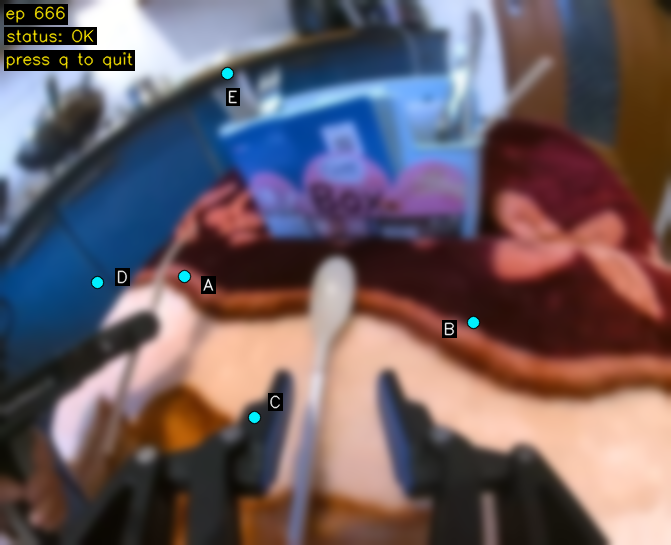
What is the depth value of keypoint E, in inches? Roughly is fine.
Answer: 22 in.
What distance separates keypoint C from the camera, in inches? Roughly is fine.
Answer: 3 in.
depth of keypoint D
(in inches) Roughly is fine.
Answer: 21 in.
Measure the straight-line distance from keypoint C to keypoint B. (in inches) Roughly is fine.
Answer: 5 in.
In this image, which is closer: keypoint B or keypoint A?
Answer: Keypoint B.
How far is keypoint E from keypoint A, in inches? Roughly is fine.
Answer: 23 in.
